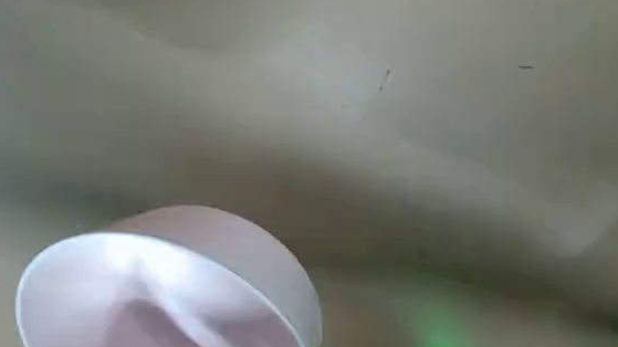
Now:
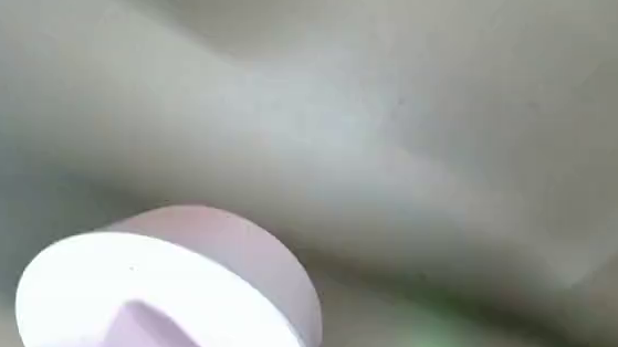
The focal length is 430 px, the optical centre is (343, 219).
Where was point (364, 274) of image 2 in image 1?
[365, 258]
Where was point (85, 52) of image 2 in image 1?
[56, 48]
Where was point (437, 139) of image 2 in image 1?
[429, 113]
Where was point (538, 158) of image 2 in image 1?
[536, 125]
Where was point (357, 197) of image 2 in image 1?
[352, 179]
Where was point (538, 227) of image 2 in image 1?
[540, 196]
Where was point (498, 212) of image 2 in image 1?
[497, 184]
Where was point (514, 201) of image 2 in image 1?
[514, 172]
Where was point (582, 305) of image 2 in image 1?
[589, 273]
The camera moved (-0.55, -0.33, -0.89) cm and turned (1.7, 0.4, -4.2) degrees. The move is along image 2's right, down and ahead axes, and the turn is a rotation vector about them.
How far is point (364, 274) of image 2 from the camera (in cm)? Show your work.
Same point in image 1: (365, 258)
Lens distortion: small
With the camera's turn undone = (365, 258) rotated by (-1.7, -0.4, 4.2) degrees = (359, 272)
Shift in x = 359 - 364 = -5 px, too small to triangulate
Estimated depth ≈ 44.9 cm
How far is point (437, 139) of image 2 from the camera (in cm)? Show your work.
Same point in image 1: (429, 113)
Lens distortion: small
With the camera's turn undone = (429, 113) rotated by (-1.7, -0.4, 4.2) degrees = (432, 133)
Shift in y = 133 - 139 = -6 px, too small to triangulate
Estimated depth ≈ 34.4 cm
